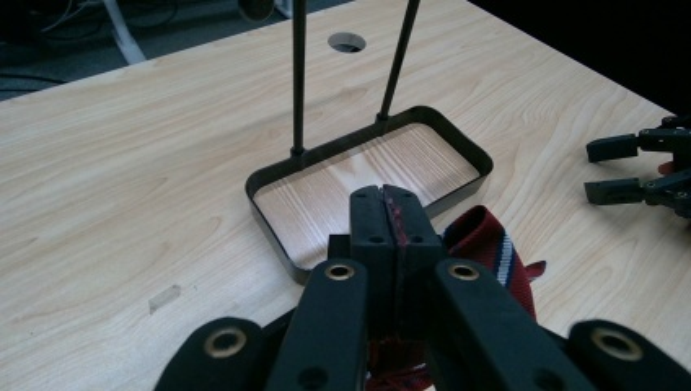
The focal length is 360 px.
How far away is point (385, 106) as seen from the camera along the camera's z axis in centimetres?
31.8

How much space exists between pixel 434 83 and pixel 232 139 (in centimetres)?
24.2

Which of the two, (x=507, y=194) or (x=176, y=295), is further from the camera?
(x=507, y=194)

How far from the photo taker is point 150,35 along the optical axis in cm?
151.1

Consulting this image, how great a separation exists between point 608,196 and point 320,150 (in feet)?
0.840

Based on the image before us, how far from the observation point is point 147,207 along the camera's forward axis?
0.283 meters

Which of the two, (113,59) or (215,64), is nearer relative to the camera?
(215,64)

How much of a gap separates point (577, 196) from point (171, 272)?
1.178 feet

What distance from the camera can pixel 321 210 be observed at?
286 millimetres

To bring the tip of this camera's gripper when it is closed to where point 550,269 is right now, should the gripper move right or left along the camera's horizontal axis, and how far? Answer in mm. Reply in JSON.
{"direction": "right", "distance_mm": 155}

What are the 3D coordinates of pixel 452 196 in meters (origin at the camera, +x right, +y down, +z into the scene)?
(0.087, 0.000, 0.288)

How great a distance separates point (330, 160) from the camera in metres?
0.318

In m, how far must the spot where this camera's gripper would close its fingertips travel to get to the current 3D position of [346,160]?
0.211

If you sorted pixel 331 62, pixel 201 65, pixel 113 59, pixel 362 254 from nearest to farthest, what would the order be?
1. pixel 362 254
2. pixel 201 65
3. pixel 331 62
4. pixel 113 59

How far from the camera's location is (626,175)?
1.173 feet

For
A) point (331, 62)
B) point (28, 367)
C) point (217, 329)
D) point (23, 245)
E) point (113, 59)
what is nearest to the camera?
point (217, 329)

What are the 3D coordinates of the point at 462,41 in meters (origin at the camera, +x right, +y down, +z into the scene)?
(0.160, -0.213, 0.485)

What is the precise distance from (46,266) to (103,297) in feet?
0.167

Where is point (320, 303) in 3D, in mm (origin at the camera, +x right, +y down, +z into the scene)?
(-5, 19, 63)

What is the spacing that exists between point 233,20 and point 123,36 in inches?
19.40

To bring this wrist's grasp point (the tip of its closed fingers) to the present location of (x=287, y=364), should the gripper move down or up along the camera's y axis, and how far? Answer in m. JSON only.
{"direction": "down", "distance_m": 0.017}

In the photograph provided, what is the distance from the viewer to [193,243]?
26.9 cm

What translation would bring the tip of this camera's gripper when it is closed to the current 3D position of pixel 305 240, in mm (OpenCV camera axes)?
(-40, 26, 156)

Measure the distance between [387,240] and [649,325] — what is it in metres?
0.295

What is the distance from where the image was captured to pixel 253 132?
34.3cm

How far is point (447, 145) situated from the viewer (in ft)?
1.133

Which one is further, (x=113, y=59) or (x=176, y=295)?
(x=113, y=59)
